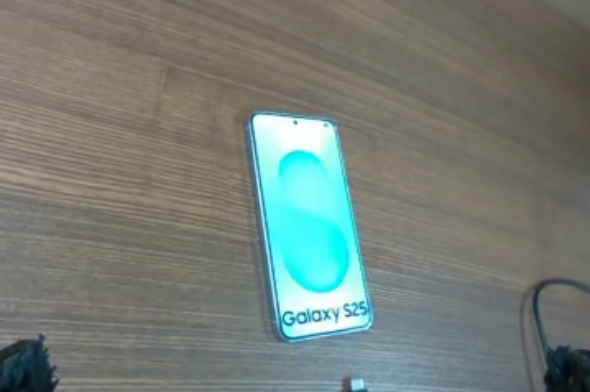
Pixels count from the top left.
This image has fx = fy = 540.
fingertips to the phone at pixel (310,228): 24 centimeters
